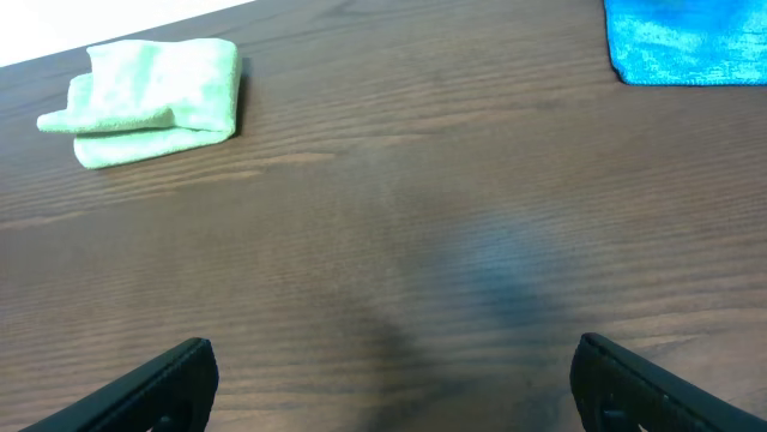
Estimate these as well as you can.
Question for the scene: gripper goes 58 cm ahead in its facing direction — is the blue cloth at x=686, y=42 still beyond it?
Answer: No.
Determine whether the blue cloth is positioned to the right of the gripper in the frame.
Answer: Yes.
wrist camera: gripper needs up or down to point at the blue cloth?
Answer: Up.
